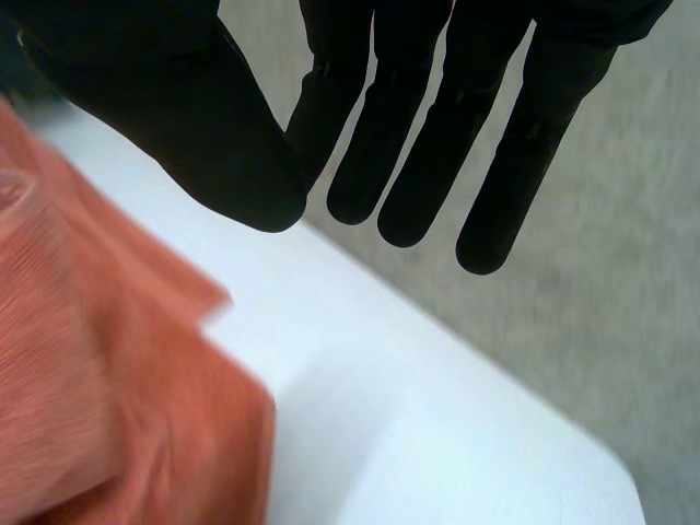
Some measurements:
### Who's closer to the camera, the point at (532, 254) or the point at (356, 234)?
The point at (532, 254)

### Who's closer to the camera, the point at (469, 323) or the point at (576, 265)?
The point at (576, 265)

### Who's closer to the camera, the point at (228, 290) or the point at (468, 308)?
The point at (228, 290)

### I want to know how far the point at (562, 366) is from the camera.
63.5 centimeters

